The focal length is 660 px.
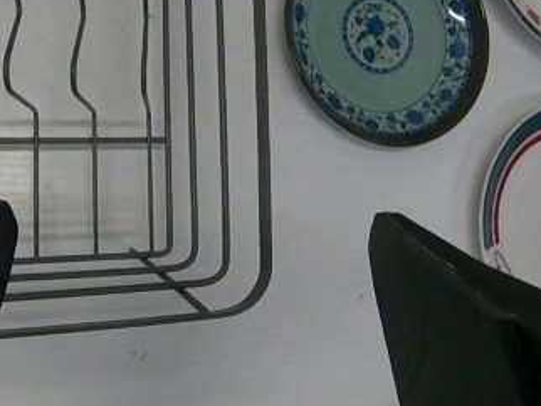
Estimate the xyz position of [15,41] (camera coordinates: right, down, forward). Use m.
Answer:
(-0.141, -0.089, 0.348)

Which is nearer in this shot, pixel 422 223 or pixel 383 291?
pixel 383 291

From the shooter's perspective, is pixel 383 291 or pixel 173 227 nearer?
pixel 383 291

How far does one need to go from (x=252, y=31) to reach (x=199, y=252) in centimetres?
14.0

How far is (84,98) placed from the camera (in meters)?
0.36

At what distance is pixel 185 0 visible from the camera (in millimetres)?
387

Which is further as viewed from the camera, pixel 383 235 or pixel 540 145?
pixel 540 145

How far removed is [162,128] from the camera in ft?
1.25

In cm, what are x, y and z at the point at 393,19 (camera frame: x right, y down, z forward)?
(8.2, -12.3, 43.9)

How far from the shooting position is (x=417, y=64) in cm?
44.5

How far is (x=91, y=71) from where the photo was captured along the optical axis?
36.5 centimetres

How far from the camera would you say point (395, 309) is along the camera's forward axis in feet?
0.43

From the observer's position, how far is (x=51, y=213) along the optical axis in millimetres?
356

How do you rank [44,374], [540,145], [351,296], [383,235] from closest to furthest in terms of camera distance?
[383,235] < [44,374] < [351,296] < [540,145]

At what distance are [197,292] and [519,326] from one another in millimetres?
316

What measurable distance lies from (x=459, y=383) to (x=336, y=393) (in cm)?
33.5

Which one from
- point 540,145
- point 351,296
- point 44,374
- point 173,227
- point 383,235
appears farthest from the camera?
point 540,145

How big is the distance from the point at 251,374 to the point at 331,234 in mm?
99

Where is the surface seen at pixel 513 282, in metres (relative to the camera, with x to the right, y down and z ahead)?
(0.035, 0.011, 0.101)

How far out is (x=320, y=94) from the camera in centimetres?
40.9

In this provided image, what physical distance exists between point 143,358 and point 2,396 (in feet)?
0.25

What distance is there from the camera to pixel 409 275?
0.12 metres

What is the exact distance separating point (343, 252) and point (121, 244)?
0.14m
